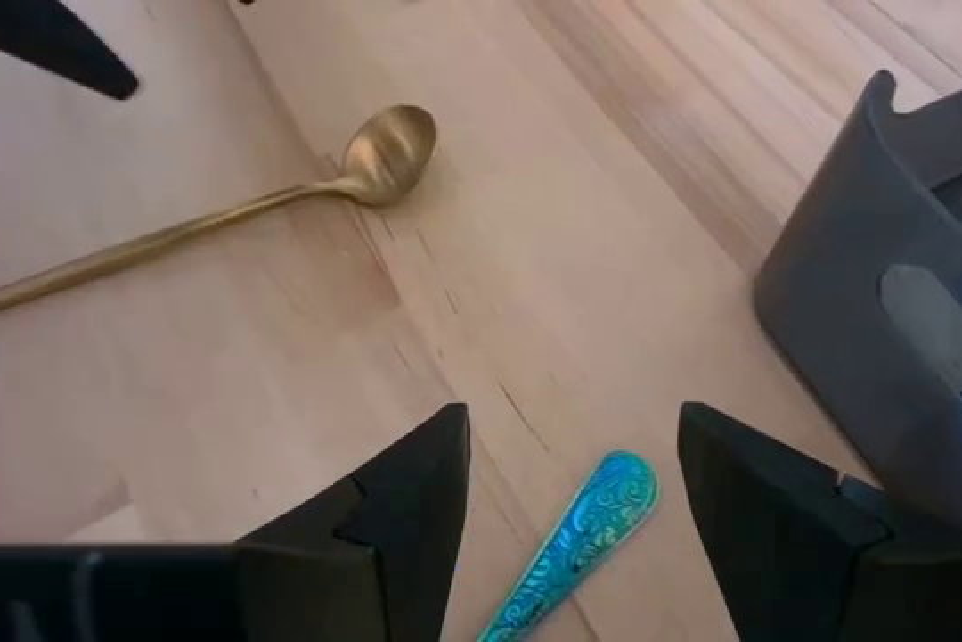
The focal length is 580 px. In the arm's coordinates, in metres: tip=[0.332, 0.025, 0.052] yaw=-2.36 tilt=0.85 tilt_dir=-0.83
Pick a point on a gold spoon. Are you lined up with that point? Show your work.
Gold spoon: at (387, 152)
Going straight down, the gripper lands at: (555, 499)
Error right in the image ≈ -0.060 m
Error up in the image ≈ 0.116 m
Image right, in the arm's axes = (cos(yaw), sin(yaw)) = (cos(-2.36), sin(-2.36)) = (-0.710, -0.704)
Image up, in the arm's axes = (-sin(yaw), cos(yaw)) = (0.704, -0.710)
Move = error right * image right + error up * image up = -0.060 * (-0.710, -0.704) + 0.116 * (0.704, -0.710) = (0.124, -0.040) m
Goal = tip + move = (0.332, 0.025) + (0.124, -0.040) = (0.456, -0.015) m
Length of the move = sqrt(0.124^2 + (-0.040)^2) = 0.130 m
Lined up (within 0.02 m)? 0.130 >= 0.02, so no
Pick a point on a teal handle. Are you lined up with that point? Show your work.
Teal handle: at (613, 502)
Going straight down, the gripper lands at: (555, 499)
Error right in the image ≈ 0.017 m
Error up in the image ≈ -0.001 m
Image right, in the arm's axes = (cos(yaw), sin(yaw)) = (cos(-2.36), sin(-2.36)) = (-0.710, -0.704)
Image up, in the arm's axes = (-sin(yaw), cos(yaw)) = (0.704, -0.710)
Move = error right * image right + error up * image up = 0.017 * (-0.710, -0.704) + (-0.001) * (0.704, -0.710) = (-0.013, -0.011) m
Goal = tip + move = (0.332, 0.025) + (-0.013, -0.011) = (0.319, 0.014) m
Length of the move = sqrt((-0.013)^2 + (-0.011)^2) = 0.017 m
Lined up (within 0.02 m)? 0.017 < 0.02, so yes
